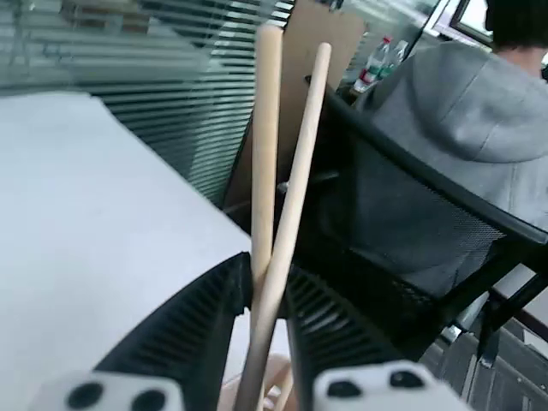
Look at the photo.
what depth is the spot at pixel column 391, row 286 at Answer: 0.813 m.
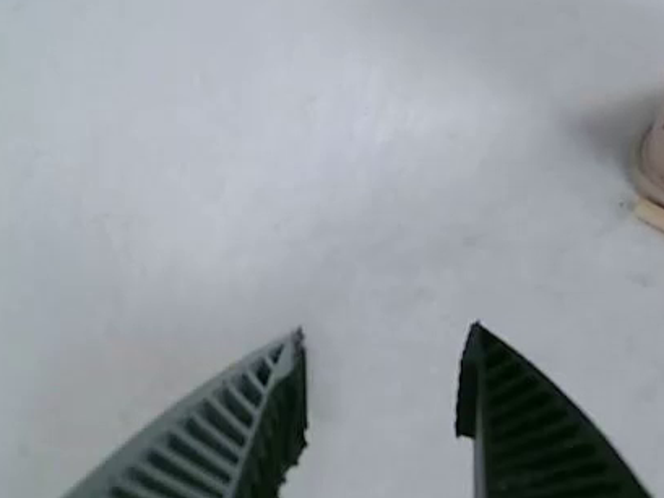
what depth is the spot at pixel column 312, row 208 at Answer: 0.245 m.
